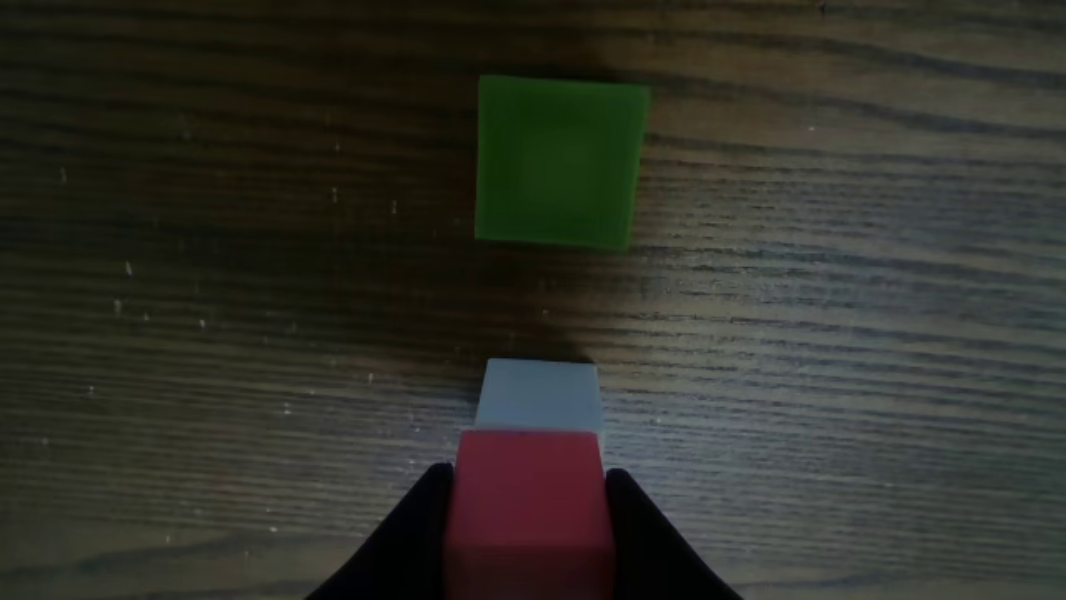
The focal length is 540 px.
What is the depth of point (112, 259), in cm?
12.4
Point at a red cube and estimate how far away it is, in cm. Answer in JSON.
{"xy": [527, 535], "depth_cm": 7.7}
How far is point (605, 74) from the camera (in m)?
0.10
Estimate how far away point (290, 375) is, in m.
0.13
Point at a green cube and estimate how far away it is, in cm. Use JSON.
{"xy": [560, 127], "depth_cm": 8.5}
